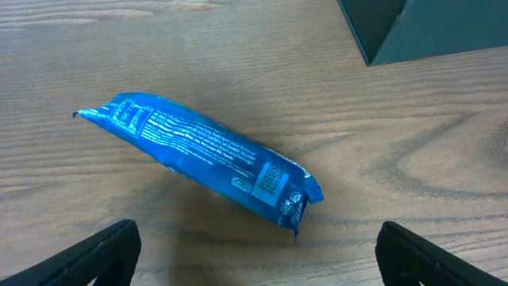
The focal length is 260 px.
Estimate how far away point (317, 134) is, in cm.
22.1
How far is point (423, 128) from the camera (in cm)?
22.4
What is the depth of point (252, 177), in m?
0.165
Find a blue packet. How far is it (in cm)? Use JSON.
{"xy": [187, 141], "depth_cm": 17.6}
